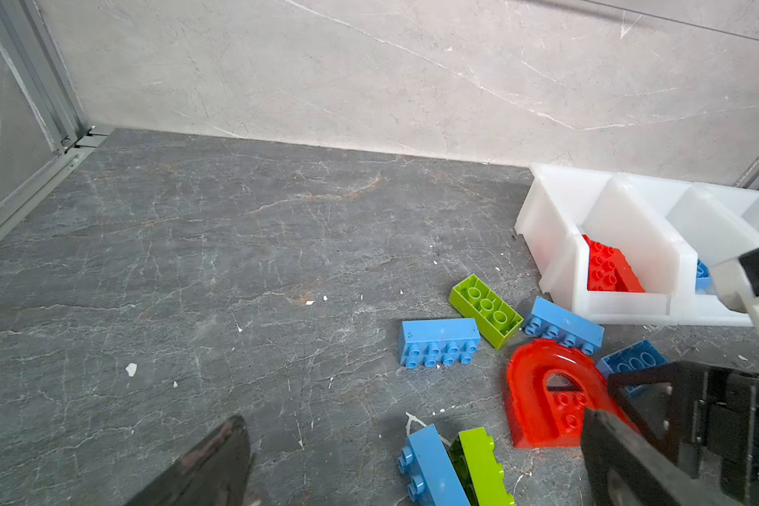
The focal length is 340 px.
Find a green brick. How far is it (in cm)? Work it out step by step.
Position in the image: (473, 298)
Endpoints: (458, 284), (511, 335)
Apparent size = sqrt((511 - 458)^2 + (335 - 284)^2) = 74 px
True size: about 6.6 cm
Distance = focal length * true size / apparent size = 340 * 6.6 / 74 = 30.3 cm
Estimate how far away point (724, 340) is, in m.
0.37
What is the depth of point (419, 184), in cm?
47.9
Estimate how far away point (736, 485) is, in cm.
19.0
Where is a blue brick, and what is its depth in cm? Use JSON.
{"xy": [551, 321], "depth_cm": 30.4}
